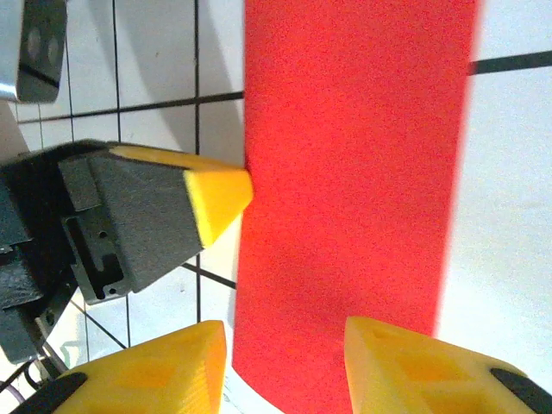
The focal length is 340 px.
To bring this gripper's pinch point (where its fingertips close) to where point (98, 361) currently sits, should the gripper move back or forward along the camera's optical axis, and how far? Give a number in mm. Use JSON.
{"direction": "back", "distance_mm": 24}

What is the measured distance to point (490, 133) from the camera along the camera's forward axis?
101 mm

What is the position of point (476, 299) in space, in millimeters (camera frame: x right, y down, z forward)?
(64, 28, 108)

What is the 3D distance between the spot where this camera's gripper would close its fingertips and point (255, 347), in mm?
97

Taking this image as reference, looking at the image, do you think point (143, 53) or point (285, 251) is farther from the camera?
point (143, 53)

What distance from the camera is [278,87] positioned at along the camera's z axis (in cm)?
15.2

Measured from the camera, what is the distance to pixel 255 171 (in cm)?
16.7

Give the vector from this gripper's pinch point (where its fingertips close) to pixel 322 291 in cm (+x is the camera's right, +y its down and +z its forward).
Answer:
(1.8, 0.1, 5.5)

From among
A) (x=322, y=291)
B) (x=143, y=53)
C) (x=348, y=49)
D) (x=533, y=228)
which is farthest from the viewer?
(x=143, y=53)

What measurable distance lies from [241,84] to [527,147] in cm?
12.2

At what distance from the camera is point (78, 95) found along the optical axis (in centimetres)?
30.4

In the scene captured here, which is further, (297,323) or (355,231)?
(297,323)

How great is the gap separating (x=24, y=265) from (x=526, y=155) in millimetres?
154

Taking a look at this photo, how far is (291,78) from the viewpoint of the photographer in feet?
0.479

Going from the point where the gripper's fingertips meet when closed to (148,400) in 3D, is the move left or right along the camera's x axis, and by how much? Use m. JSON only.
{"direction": "left", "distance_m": 0.023}

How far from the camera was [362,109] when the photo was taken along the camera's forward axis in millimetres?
127

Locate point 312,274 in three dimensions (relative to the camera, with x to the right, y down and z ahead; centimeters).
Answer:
(1.6, 2.8, 15.0)

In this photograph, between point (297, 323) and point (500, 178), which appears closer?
point (500, 178)

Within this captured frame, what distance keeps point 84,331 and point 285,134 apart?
1.125ft

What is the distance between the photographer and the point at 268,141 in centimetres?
15.9

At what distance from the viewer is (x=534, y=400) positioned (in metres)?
0.054

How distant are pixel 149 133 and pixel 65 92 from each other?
0.161 m

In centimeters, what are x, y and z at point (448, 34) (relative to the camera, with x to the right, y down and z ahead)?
(5.4, -5.5, 10.5)

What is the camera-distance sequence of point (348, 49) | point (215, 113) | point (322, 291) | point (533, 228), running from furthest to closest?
1. point (215, 113)
2. point (322, 291)
3. point (348, 49)
4. point (533, 228)

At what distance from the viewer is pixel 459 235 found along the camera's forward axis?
0.109 meters

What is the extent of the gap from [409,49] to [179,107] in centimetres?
13.6

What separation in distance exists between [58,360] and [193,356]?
1.658 ft
